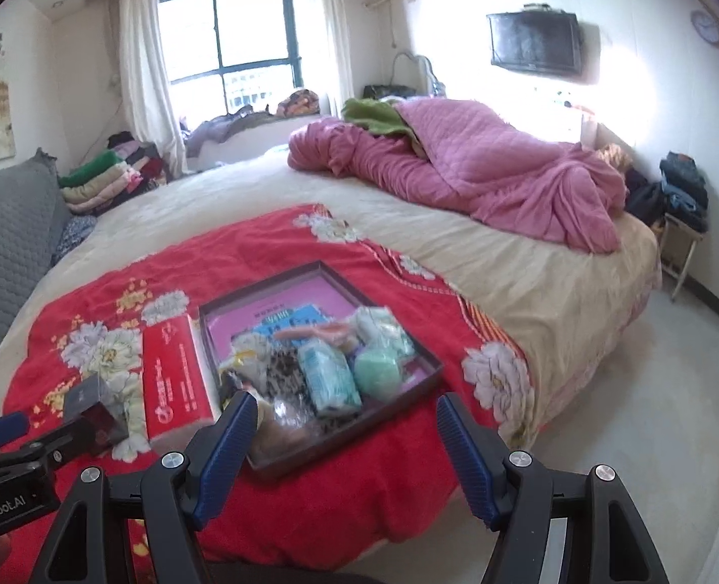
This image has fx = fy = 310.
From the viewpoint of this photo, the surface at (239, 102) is 115.7 inches away.
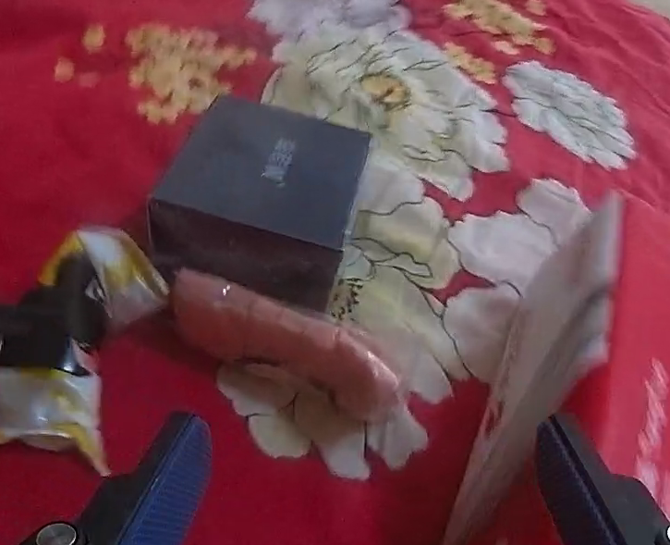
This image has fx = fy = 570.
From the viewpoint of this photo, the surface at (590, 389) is 5.8 inches away.
